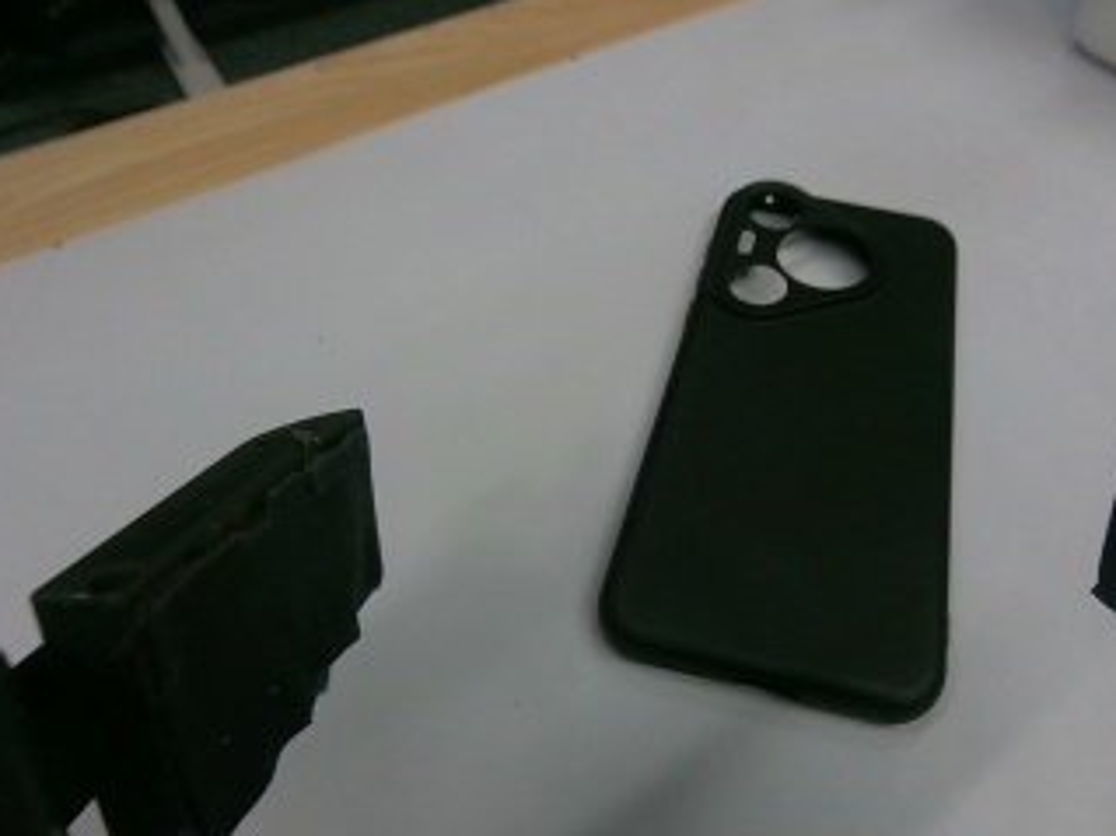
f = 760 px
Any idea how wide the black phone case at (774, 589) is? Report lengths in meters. 0.073 meters
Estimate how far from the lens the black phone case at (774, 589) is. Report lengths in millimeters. 171 millimeters
